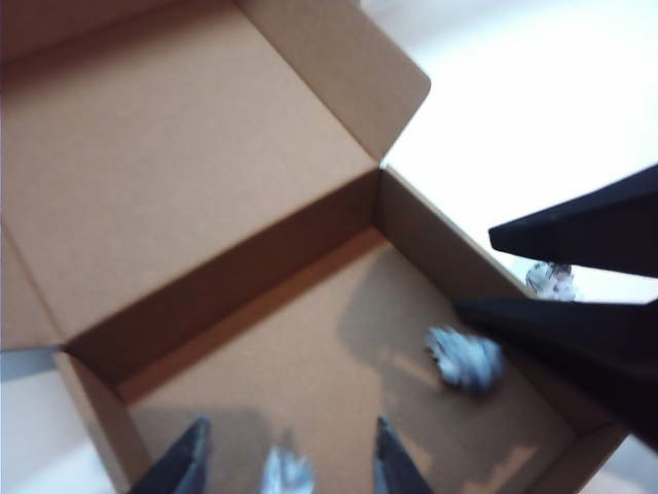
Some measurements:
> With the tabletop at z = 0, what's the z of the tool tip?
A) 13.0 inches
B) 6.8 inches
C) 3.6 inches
B
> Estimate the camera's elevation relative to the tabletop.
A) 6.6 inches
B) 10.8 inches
B
